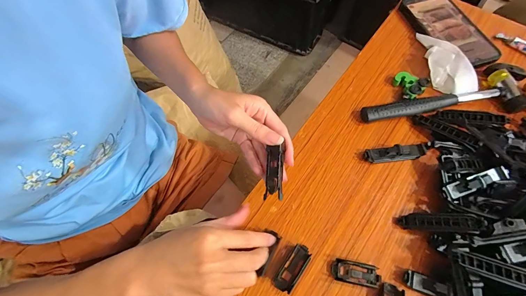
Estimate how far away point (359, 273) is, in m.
0.277
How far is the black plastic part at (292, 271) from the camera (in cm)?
28.7
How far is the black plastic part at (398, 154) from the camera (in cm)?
33.8
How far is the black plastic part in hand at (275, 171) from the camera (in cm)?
28.1
